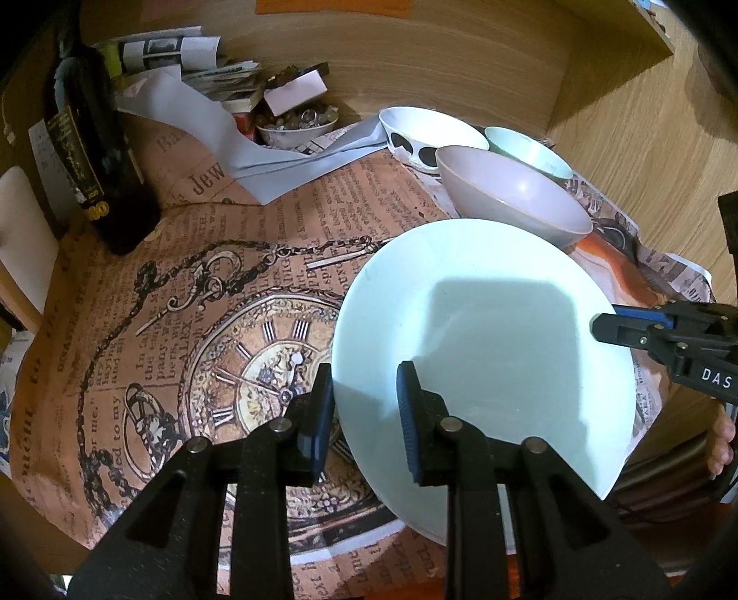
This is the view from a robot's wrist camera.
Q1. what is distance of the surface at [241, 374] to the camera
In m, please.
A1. Around 0.140 metres

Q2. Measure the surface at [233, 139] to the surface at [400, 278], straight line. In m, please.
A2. Around 0.248 metres

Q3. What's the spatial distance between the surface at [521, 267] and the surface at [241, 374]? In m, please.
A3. Around 0.187 metres

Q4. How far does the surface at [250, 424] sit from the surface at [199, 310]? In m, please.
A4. Around 0.086 metres

